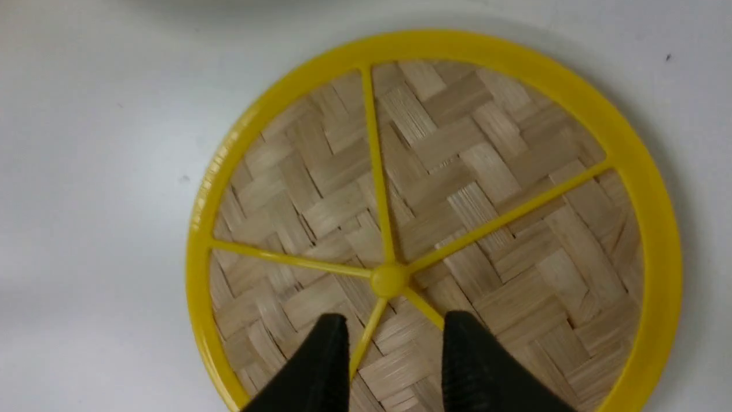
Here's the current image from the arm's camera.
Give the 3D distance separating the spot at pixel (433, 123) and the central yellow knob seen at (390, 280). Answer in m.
0.069 m
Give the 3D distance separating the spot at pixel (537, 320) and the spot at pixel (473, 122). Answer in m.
0.086 m
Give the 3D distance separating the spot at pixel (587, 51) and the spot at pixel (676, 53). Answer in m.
0.035 m
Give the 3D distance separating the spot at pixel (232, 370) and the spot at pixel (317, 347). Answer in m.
0.171 m
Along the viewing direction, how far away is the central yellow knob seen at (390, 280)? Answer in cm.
21.1 cm
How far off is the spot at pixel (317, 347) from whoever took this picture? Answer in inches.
3.8 in
